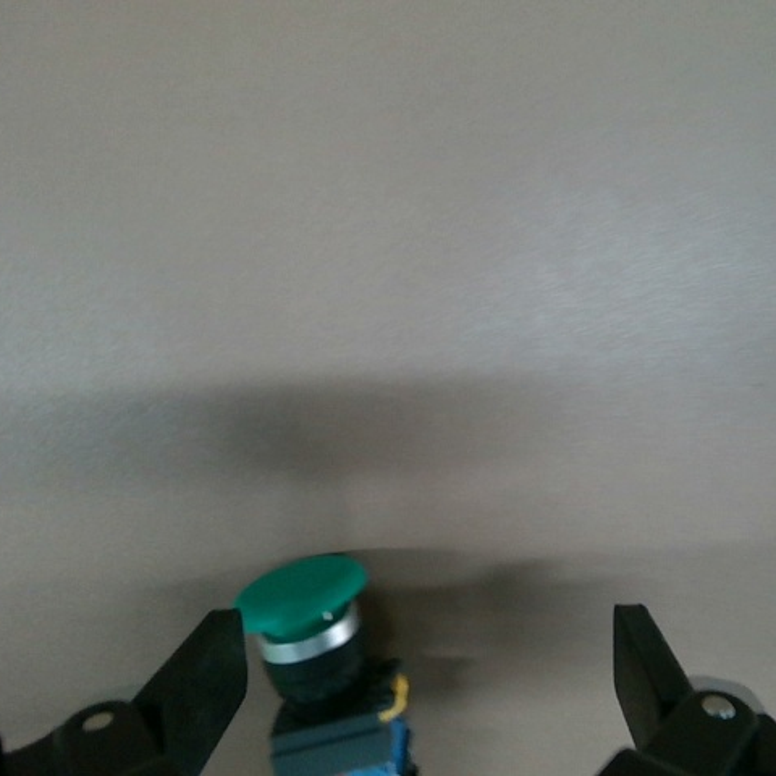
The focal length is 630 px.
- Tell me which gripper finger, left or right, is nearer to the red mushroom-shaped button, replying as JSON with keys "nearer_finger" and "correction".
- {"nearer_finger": "left", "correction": "The mushroom-shaped button is green, not red."}
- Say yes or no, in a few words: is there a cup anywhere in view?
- No, there's no cup.
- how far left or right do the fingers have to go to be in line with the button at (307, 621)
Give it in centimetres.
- 3.3 cm to the left, approximately.
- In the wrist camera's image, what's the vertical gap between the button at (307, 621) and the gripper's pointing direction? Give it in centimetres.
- Nudge it 0.3 cm down.
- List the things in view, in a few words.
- Push button, two gripper fingers, plain pale surface
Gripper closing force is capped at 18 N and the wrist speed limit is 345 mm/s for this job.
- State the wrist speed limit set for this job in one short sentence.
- The wrist speed limit is 345 mm/s.
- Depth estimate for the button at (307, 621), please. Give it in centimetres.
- 16.7 cm, roughly.
